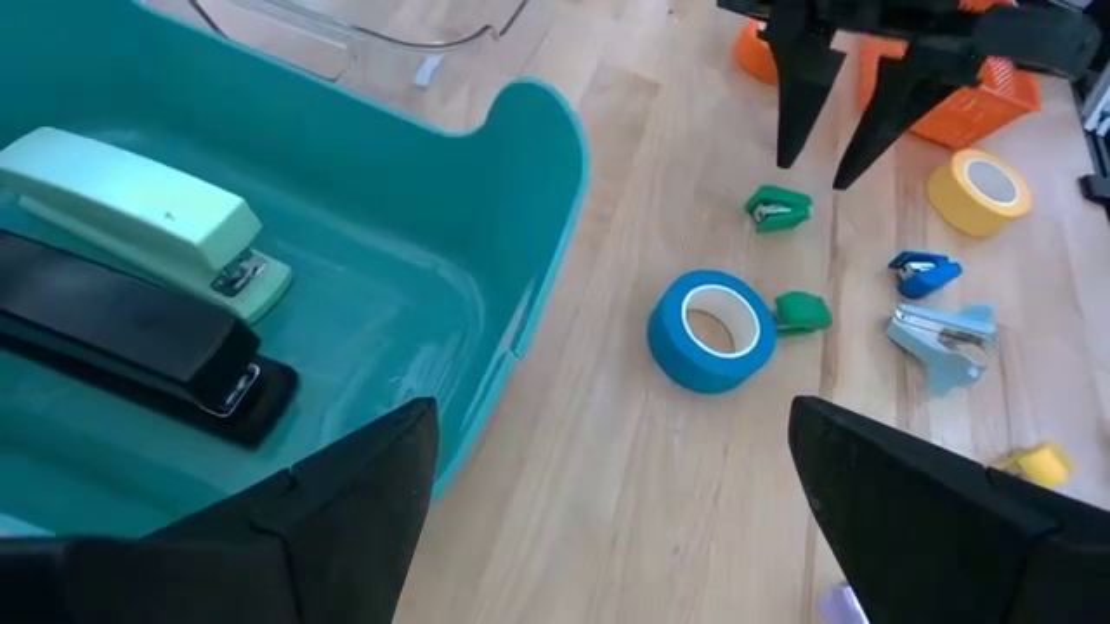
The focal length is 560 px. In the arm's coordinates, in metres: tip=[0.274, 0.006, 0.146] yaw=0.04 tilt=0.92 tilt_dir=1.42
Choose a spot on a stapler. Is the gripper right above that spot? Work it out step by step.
Stapler: at (163, 219)
Where the gripper would land: (502, 544)
Gap right in the picture ≈ -0.143 m
Gap up in the picture ≈ 0.102 m
Picture right, in the arm's axes = (cos(yaw), sin(yaw)) = (cos(0.04), sin(0.04)) = (0.999, 0.040)
Picture up, in the arm's axes = (-sin(yaw), cos(yaw)) = (-0.040, 0.999)
Move = gap right × picture right + gap up × picture up = -0.143 × (0.999, 0.040) + 0.102 × (-0.040, 0.999) = (-0.147, 0.096) m
Goal = tip + move = (0.274, 0.006) + (-0.147, 0.096) = (0.127, 0.102) m
Length of the move = √((-0.147)² + 0.096²) = 0.176 m
Lined up (within 0.02 m)? 0.176 ≥ 0.02, so no
